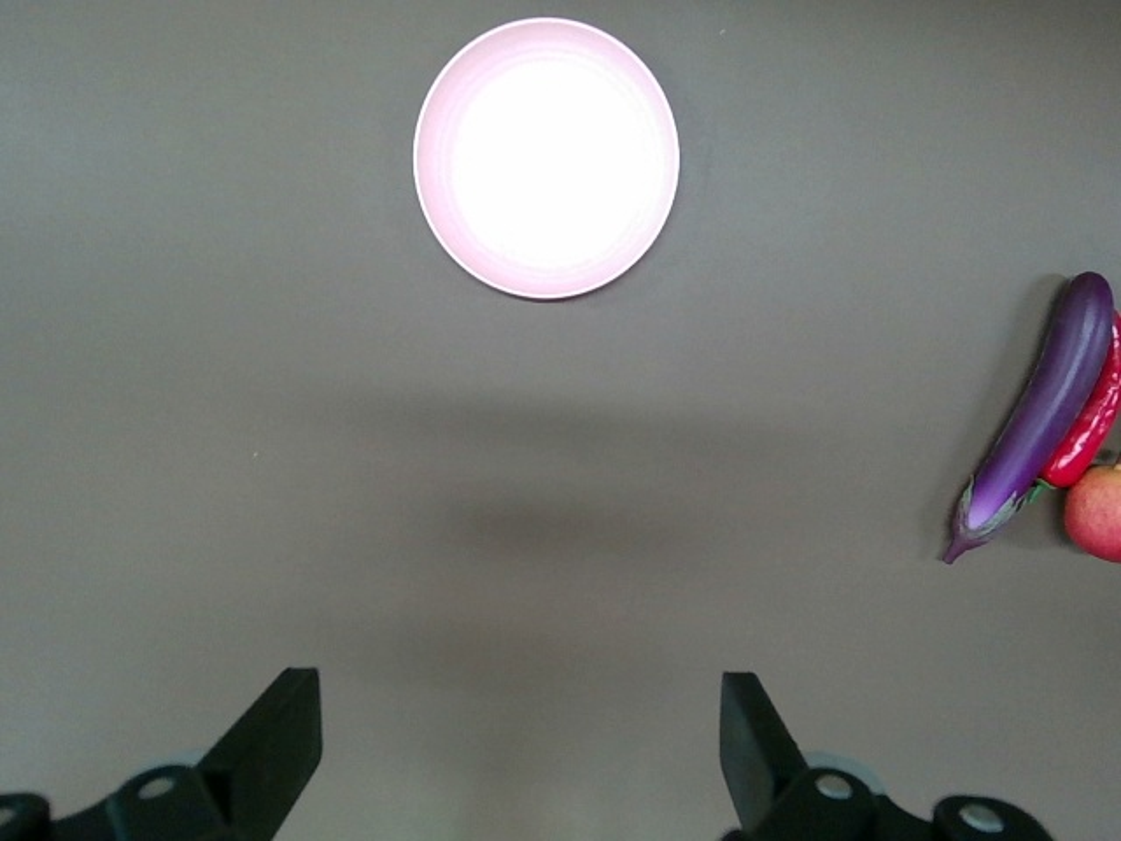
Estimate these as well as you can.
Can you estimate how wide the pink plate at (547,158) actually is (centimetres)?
19.6 centimetres.
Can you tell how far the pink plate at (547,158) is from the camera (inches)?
20.4 inches.
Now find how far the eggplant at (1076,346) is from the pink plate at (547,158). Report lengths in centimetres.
43.0 centimetres.
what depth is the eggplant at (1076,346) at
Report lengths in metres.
0.515 metres.
